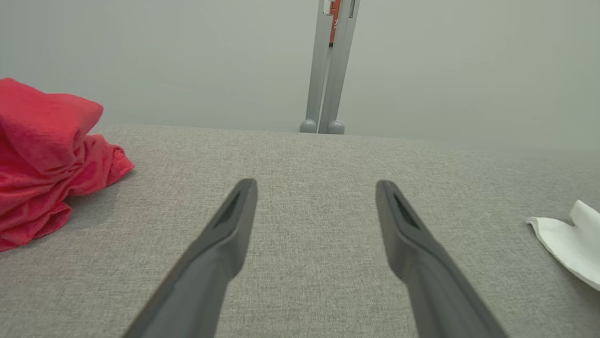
How far apart, point to point, are point (489,27) and point (141,86) (meters)? Leave out the unit.
Answer: 0.754
How far apart, point to point, are point (553,29) and point (440,109) (meters)? Leave out the unit.
Answer: 0.302
How far apart, point to point, are point (503,120) and point (511,253) (meters)? Leave out the unit.
Answer: 0.706
Which is farther away in this picture, point (141,86) or point (511,253)?
Answer: point (141,86)
